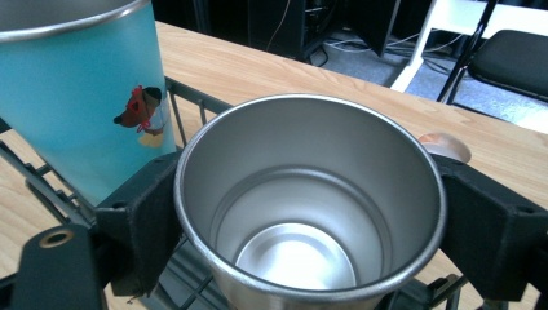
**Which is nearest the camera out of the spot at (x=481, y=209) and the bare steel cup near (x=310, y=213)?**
spot at (x=481, y=209)

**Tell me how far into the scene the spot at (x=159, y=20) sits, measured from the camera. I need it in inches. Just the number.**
52.4

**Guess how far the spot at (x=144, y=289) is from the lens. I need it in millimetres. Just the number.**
66

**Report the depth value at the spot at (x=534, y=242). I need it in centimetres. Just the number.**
6.1

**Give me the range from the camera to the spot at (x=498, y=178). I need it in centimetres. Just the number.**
25.5

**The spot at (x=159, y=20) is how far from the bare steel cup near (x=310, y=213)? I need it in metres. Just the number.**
1.486

